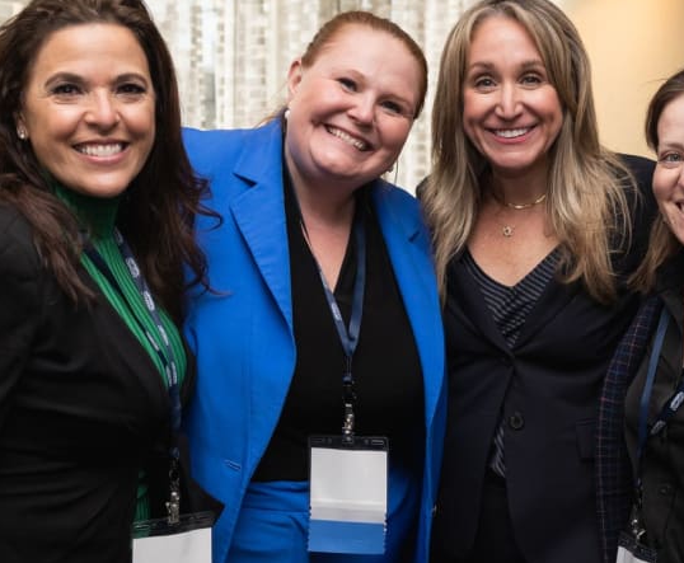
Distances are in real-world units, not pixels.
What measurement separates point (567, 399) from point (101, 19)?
3.57 feet

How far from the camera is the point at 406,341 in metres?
2.06

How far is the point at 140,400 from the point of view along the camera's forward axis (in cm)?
161

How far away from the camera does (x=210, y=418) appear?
6.26 ft

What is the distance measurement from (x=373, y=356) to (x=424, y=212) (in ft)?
1.53

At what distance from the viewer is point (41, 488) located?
5.11ft

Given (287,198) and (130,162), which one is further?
(287,198)

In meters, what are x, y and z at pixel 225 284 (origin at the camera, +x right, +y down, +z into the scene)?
(-0.20, 0.00, 1.96)

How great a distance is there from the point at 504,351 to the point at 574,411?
17cm

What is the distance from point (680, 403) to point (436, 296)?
0.52 meters

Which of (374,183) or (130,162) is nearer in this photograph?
(130,162)

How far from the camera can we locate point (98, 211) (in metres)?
1.72

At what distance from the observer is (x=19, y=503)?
1.55m

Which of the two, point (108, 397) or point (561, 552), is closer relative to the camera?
point (108, 397)

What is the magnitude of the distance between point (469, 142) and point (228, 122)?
3.12 m

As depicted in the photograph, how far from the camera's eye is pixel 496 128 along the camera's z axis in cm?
224

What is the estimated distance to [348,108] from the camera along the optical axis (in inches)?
80.4

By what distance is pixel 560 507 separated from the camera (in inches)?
82.2

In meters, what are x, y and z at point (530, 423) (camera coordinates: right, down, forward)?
(0.36, 0.27, 2.09)

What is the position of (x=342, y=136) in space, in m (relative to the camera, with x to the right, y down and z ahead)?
(0.00, -0.27, 2.05)

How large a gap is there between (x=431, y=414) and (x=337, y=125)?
556mm
